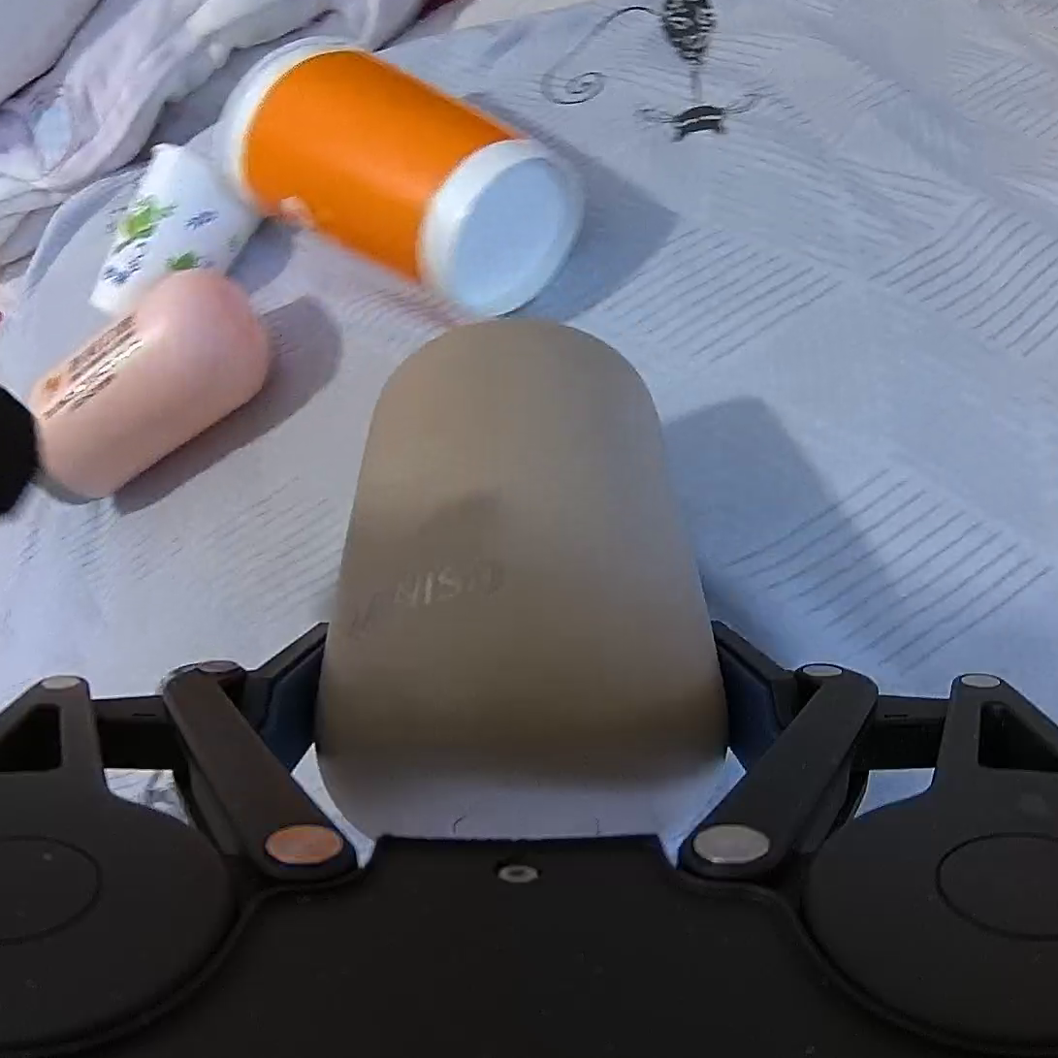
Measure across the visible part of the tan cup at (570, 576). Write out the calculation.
Actual size ≈ 6.1 cm
Endpoints: (338, 579), (699, 575)
Size in the image = sqrt((699 - 338)^2 + (579 - 575)^2) = 361 px
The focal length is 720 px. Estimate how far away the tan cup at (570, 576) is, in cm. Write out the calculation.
Depth = focal length * actual size / size in the image = 720 * 6.1 / 361 = 12.2 cm
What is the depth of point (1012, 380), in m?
0.179
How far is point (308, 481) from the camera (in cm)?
26.2
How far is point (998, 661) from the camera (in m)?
0.154
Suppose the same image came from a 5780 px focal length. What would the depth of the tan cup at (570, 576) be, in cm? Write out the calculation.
Depth = focal length * actual size / size in the image = 5780 * 6.1 / 361 = 97.7 cm
